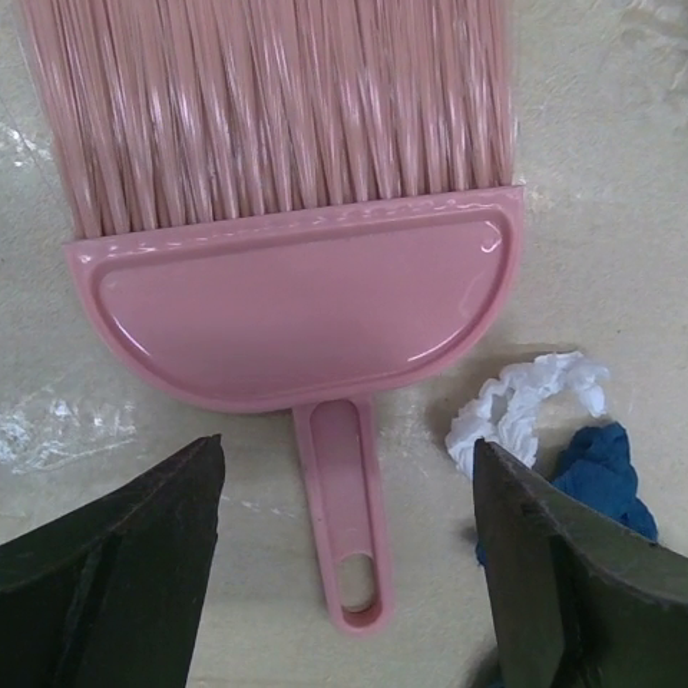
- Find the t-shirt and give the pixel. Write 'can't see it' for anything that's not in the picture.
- can't see it
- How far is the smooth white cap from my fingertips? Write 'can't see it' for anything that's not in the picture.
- can't see it
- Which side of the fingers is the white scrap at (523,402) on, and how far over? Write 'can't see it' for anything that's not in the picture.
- Right by 50 mm.
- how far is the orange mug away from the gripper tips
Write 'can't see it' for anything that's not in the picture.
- can't see it
